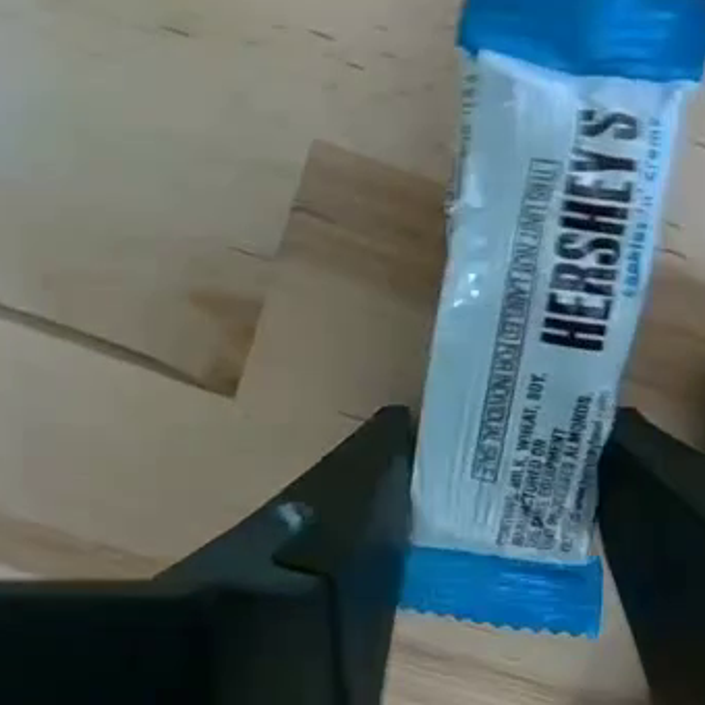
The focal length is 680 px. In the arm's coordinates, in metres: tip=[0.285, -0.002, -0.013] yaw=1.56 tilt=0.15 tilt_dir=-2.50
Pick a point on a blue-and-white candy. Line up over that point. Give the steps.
Blue-and-white candy: at (542, 301)
Spot straight below the gripper: (515, 443)
Offset right in the picture ≈ 0.003 m
Offset up in the picture ≈ 0.027 m
Picture right, in the arm's axes = (cos(yaw), sin(yaw)) = (cos(1.56), sin(1.56)) = (0.011, 1.000)
Picture up, in the arm's axes = (-sin(yaw), cos(yaw)) = (-1.000, 0.011)
Move = offset right * picture right + offset up * picture up = 0.003 * (0.011, 1.000) + 0.027 * (-1.000, 0.011) = (-0.027, 0.003) m
Goal = tip + move = (0.285, -0.002) + (-0.027, 0.003) = (0.258, 0.001) m
Length of the move = sqrt((-0.027)^2 + 0.003^2) = 0.027 m
Lined up to begin with (within 0.02 m)? 0.027 >= 0.02, so no
